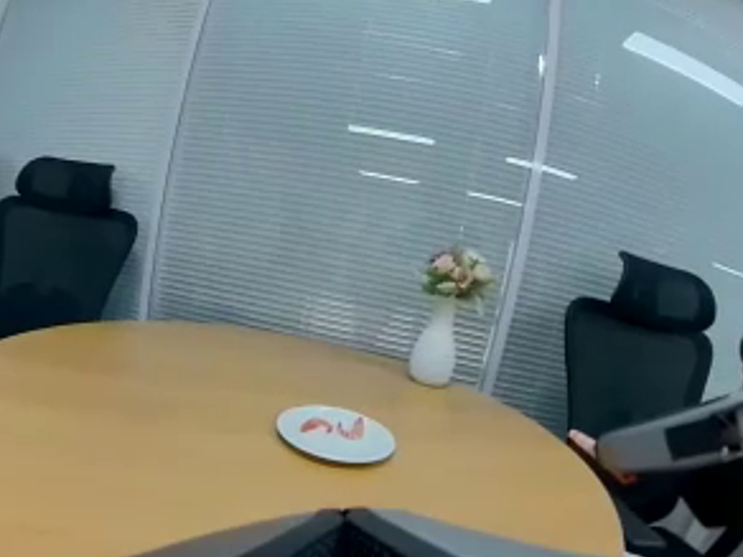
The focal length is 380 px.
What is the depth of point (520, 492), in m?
0.405
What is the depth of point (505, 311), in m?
1.012
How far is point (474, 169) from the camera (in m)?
0.979
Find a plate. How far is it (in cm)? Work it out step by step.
Position in the image: (329, 433)
Opposite edges: (277, 426), (396, 443)
Size in the image = √((396 − 277)² + (443 − 426)²) = 120 px
Real size ≈ 15.2 cm
Depth = focal length × real size ÷ size in the image = 380 × 15.2 ÷ 120 = 48.1 cm
